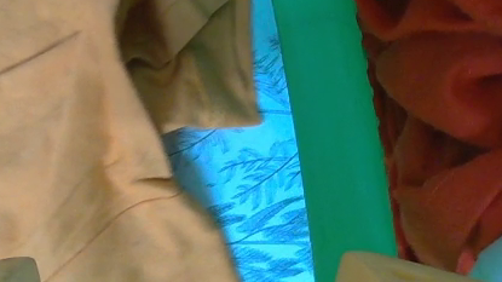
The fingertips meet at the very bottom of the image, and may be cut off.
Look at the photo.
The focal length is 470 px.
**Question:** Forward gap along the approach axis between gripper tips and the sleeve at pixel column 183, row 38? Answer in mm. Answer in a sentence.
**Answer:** Ignoring sideways offset, the sleeve at pixel column 183, row 38 is ahead of the fingertips along the tool axis by 117 mm.

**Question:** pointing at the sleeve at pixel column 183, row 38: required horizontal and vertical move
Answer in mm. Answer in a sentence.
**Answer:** Along its own axes, the gripper should go toward the sleeve at pixel column 183, row 38 by 1 mm left and 12 mm up.

